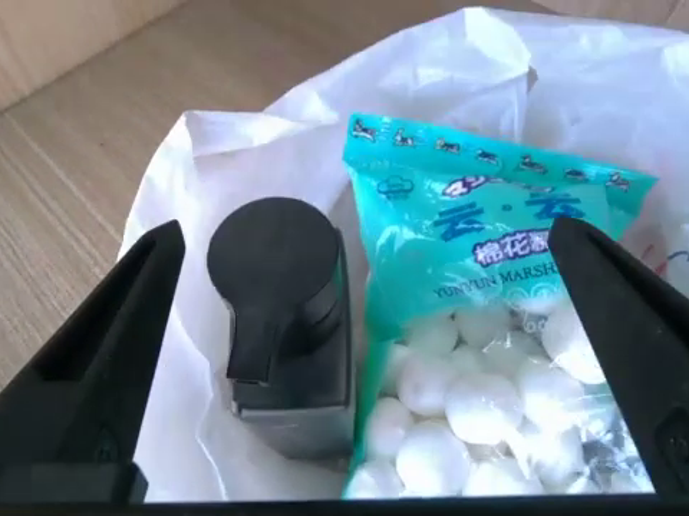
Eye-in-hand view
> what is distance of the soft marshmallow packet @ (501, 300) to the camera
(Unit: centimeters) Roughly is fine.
17 cm.
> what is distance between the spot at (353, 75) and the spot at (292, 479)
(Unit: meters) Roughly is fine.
0.18 m.
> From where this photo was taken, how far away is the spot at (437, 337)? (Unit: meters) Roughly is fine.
0.18 m.
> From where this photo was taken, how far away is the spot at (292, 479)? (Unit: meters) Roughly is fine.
0.18 m.
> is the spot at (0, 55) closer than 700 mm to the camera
Yep.
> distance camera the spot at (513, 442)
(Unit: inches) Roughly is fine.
7 in.
